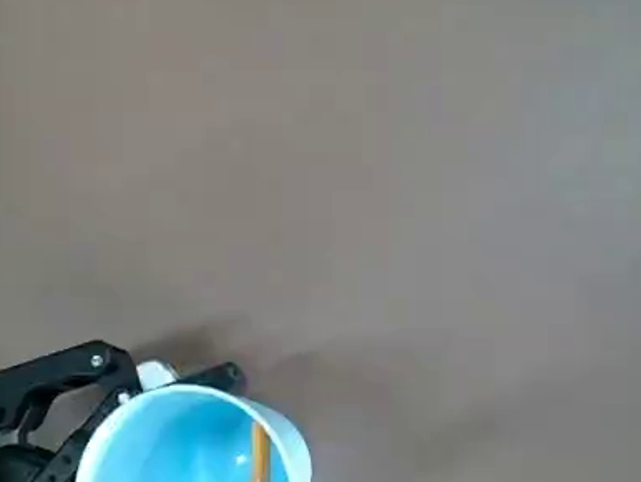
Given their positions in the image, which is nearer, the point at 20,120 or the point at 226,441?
the point at 226,441

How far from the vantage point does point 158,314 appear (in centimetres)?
30.4

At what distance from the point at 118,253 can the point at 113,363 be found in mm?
86

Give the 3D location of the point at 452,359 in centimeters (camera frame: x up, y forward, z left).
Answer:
(-5.2, 27.9, -5.7)

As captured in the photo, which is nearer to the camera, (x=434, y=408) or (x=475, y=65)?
(x=434, y=408)

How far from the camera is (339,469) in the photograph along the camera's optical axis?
276 millimetres

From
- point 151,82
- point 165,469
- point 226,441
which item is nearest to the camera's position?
point 165,469

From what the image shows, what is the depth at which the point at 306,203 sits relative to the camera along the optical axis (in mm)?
304

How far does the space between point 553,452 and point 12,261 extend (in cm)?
27.3

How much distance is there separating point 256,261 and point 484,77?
133mm

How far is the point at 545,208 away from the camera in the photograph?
0.941ft

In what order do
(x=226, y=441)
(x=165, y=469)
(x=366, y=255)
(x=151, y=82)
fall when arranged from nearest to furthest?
1. (x=165, y=469)
2. (x=226, y=441)
3. (x=366, y=255)
4. (x=151, y=82)

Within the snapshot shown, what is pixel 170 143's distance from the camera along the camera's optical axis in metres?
0.322

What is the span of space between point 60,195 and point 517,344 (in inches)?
9.17

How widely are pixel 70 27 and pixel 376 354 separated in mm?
236

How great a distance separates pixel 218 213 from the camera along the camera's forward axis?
1.017 ft

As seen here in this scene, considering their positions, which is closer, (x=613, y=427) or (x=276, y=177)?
(x=613, y=427)

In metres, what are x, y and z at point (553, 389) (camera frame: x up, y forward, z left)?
(-0.063, 0.270, -0.097)

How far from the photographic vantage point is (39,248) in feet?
1.055

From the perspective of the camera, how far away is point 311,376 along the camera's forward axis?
0.287 metres

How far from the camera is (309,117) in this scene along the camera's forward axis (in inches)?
12.31

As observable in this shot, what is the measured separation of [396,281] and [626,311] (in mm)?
96

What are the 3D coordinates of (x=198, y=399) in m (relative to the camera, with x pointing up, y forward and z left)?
(-0.057, 0.226, 0.044)
